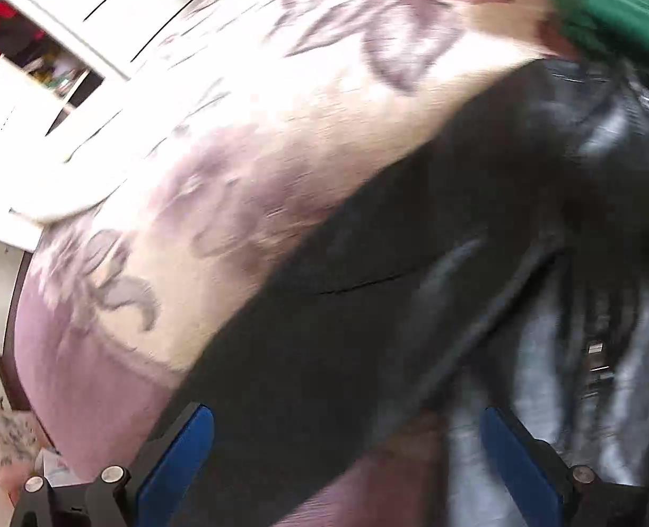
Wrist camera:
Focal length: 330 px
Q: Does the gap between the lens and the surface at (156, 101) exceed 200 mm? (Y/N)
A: Y.
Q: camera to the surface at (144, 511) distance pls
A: About 51 mm.
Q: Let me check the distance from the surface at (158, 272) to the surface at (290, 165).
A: About 143 mm.
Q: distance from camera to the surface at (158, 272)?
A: About 256 mm.
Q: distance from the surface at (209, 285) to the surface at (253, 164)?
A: About 105 mm.
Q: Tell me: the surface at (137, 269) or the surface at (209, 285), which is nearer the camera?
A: The surface at (209, 285).
